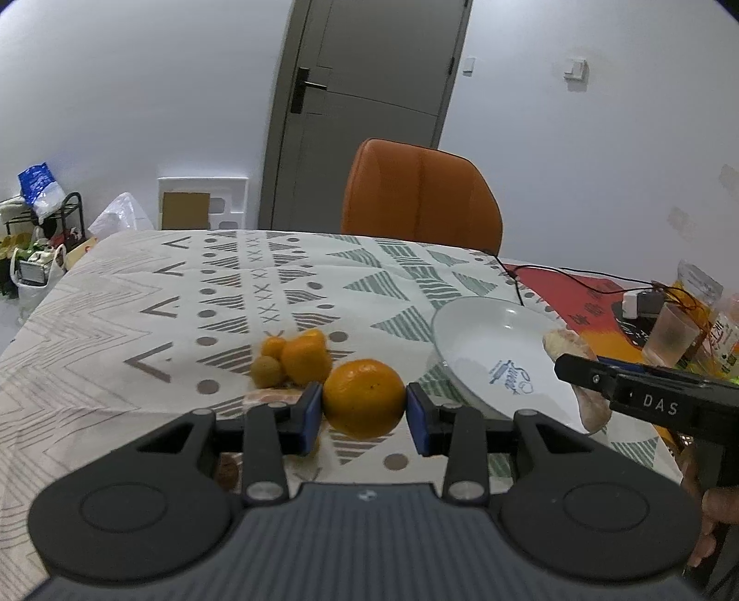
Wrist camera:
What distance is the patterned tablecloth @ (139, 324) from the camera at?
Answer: 28 centimetres
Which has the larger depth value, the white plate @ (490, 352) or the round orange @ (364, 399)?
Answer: The white plate
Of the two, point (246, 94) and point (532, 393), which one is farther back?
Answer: Point (246, 94)
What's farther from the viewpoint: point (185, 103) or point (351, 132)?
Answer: Point (351, 132)
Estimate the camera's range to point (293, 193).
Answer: 165 centimetres
